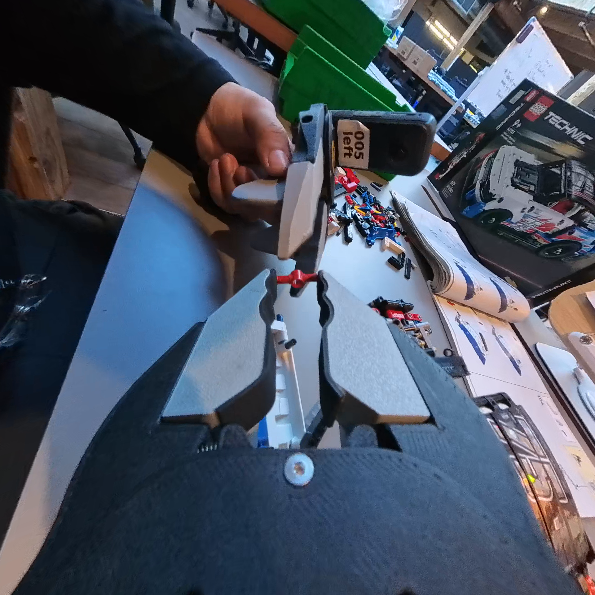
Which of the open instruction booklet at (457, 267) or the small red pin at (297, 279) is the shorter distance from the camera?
The small red pin.
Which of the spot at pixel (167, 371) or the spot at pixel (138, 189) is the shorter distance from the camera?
The spot at pixel (167, 371).
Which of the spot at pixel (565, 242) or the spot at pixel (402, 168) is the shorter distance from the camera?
The spot at pixel (402, 168).
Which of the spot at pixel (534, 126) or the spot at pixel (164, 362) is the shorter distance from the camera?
The spot at pixel (164, 362).
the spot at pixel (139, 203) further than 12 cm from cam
Yes.
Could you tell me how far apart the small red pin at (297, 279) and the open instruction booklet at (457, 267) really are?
Around 31.9 cm.
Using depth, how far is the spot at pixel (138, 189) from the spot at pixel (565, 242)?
Around 64.9 cm.
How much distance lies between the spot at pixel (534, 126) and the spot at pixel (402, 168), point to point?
Around 57.0 cm.
